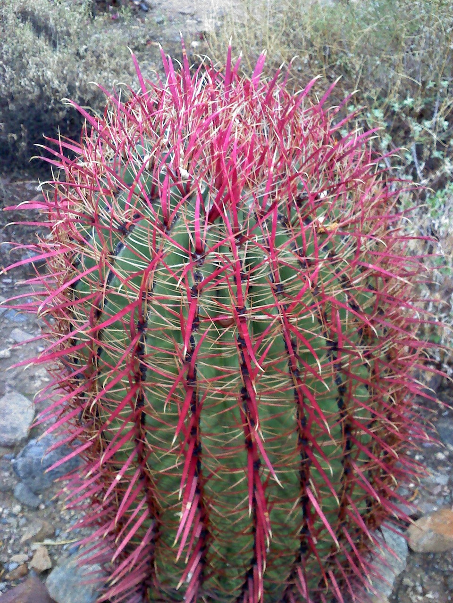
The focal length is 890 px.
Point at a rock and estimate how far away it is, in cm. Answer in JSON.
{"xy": [390, 561], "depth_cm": 115.9}
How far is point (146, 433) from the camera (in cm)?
87.5
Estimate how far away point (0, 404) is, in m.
1.398
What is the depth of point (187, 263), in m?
0.834
